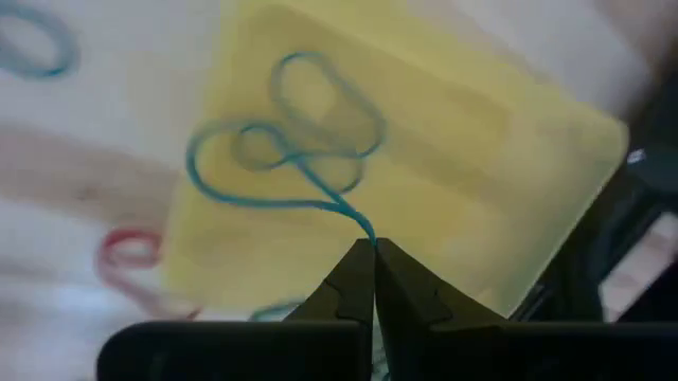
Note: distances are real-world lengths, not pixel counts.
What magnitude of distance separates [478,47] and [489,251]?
0.509 feet

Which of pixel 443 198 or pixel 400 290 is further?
pixel 443 198

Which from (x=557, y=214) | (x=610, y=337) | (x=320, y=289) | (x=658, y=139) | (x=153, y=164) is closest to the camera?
(x=610, y=337)

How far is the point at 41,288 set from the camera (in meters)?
0.183

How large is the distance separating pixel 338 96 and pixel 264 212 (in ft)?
0.255

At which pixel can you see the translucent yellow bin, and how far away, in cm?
(498, 159), 23.0 cm

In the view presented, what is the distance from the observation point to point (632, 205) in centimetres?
26.2

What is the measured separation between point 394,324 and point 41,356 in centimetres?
23.5

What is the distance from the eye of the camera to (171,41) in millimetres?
149

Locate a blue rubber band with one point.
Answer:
(278,149)

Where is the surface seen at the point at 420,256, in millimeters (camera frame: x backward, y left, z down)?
(-250, -58, 47)

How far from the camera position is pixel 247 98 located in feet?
0.555

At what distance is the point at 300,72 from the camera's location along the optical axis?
170mm

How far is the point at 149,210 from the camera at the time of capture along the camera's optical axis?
0.180m

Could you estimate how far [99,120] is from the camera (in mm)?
155

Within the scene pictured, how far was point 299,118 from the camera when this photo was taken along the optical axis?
0.180 metres

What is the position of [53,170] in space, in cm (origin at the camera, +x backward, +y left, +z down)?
(-15.9, 13.4, -1.0)

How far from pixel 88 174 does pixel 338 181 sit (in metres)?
0.127

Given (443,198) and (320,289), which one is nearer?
(320,289)
